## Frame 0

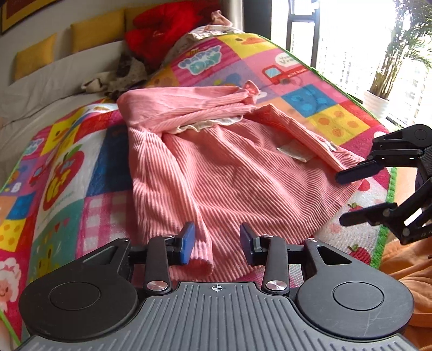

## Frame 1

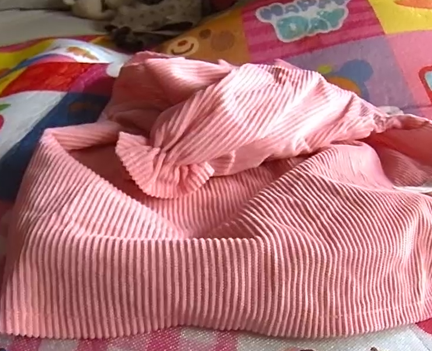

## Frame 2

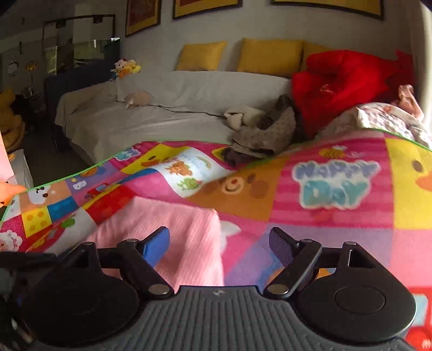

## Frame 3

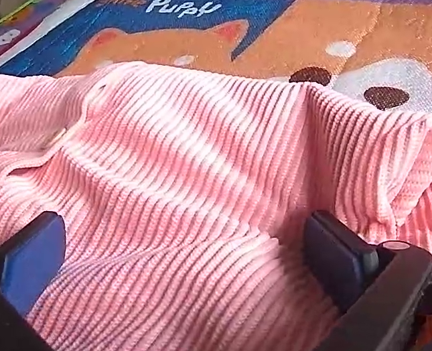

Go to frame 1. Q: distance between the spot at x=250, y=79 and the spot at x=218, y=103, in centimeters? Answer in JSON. {"answer_cm": 5.4}
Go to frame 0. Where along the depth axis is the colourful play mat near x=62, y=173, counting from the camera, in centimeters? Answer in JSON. {"answer_cm": 27.8}
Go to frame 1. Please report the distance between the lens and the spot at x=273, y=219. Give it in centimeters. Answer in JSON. {"answer_cm": 21.9}
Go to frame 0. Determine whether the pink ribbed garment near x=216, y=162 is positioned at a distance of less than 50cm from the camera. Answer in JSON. {"answer": true}
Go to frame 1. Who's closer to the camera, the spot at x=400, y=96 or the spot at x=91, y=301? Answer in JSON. {"answer": "spot at x=91, y=301"}
